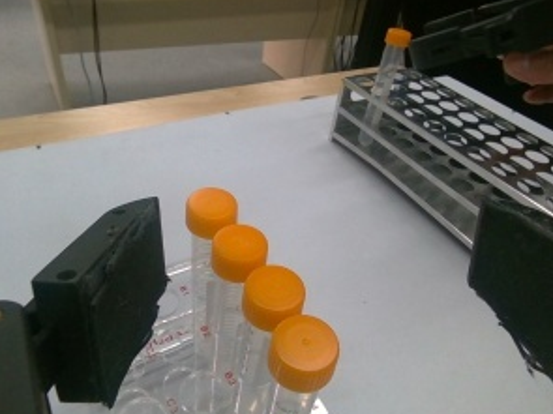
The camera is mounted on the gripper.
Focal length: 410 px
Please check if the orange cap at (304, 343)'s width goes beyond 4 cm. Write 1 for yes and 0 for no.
0
